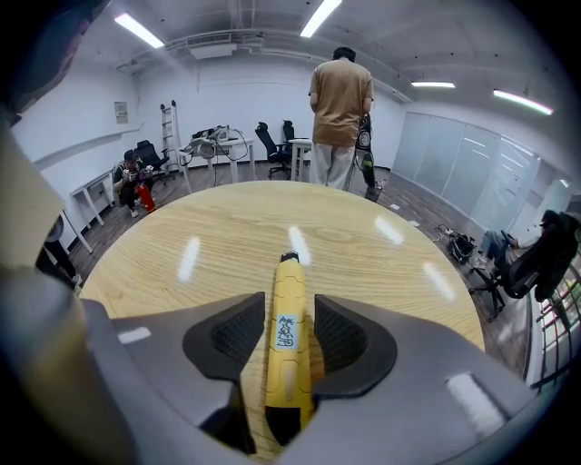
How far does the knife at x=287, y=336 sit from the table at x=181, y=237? approx. 0.202 m
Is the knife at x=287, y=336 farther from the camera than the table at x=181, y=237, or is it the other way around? the table
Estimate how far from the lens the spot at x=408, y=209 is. approx. 1.754 m
